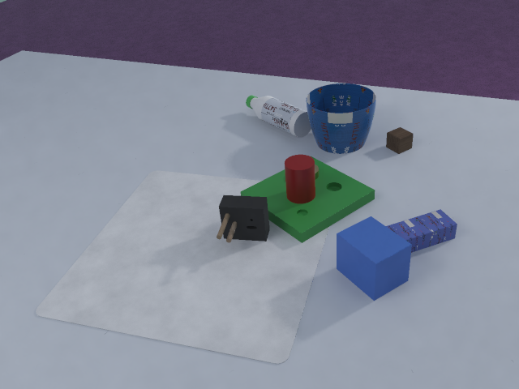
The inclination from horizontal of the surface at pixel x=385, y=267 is 90°.
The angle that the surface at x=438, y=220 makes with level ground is 0°.
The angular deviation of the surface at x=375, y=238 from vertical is 90°.
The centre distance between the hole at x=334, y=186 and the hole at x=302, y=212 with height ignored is 4 in.
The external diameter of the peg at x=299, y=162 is 2 in.
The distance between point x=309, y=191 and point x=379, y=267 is 9 in.
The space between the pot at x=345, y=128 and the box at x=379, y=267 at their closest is 11 in.
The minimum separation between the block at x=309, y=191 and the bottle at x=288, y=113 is 4 in.
